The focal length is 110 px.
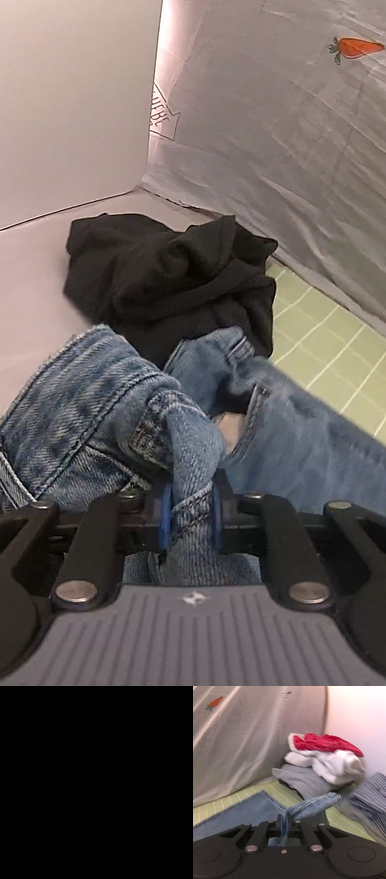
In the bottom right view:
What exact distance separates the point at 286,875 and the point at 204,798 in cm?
48.1

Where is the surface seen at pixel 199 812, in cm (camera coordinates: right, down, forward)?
(-35.9, 11.4, 31.9)

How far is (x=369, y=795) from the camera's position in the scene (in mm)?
259

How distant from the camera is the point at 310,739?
0.354 m

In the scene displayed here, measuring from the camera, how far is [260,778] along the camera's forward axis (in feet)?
1.630

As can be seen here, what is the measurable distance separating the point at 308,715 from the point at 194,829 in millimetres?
666

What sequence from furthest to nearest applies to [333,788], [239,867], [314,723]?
[314,723] → [333,788] → [239,867]

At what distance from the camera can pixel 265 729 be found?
0.402m

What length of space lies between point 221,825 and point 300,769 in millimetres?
333

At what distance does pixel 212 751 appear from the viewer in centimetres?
32.3

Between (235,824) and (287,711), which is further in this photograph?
(287,711)

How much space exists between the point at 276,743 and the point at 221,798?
0.337m

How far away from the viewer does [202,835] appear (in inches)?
8.80

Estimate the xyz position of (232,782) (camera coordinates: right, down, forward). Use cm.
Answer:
(-23.9, -0.4, 42.1)

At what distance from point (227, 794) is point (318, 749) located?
39.4cm

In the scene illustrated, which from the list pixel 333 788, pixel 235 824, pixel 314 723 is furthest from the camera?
pixel 314 723

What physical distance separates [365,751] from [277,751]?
42.5 centimetres

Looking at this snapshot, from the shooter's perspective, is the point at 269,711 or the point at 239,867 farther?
the point at 269,711

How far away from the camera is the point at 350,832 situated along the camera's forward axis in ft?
0.886

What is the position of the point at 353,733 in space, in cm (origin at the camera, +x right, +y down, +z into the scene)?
(32.2, -25.1, 44.9)

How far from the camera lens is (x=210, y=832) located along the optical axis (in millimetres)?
240

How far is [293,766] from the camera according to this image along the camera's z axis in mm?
435

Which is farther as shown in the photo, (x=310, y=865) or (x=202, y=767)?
(x=202, y=767)
